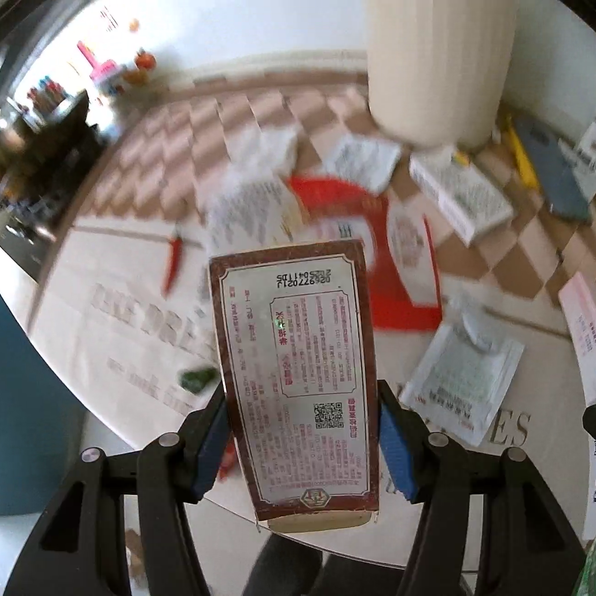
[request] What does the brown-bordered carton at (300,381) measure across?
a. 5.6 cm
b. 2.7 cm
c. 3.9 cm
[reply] a
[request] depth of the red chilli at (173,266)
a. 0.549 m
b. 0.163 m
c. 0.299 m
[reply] c
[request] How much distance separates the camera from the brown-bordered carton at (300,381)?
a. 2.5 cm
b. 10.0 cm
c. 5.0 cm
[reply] b
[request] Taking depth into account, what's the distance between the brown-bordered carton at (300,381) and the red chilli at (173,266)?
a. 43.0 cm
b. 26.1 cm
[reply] b
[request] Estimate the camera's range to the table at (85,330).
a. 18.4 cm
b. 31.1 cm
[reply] b
